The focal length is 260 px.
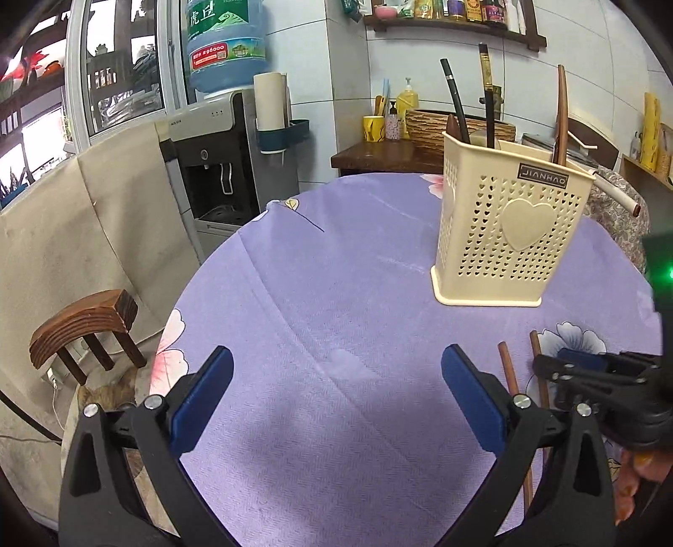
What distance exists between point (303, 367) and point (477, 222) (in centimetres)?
18.1

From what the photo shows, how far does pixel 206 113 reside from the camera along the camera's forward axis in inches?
21.45

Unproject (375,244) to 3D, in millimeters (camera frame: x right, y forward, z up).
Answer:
(50, 326, 36)

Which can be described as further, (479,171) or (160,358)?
(160,358)

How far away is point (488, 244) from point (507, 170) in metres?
0.067

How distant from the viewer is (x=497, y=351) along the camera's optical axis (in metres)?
0.189

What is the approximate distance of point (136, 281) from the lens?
0.677 meters

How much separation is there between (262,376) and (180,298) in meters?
0.158

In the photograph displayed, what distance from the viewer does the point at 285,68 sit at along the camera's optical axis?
2.132 feet

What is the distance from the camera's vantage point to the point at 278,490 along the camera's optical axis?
0.119 metres

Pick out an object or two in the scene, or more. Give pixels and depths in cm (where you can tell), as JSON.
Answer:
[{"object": "table", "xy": [337, 260], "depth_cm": 30.5}, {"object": "cream utensil holder", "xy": [505, 226], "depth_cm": 17.4}, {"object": "wooden stool", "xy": [84, 328]}, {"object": "water dispenser", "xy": [218, 155]}]

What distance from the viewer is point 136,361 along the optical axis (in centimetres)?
30.1

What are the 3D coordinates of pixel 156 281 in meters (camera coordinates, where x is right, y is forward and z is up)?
(-0.640, 0.760, -0.032)

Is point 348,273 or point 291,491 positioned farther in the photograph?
point 348,273

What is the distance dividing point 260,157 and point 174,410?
742 millimetres

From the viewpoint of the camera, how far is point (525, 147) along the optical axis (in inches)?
7.11

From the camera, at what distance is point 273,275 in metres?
0.290
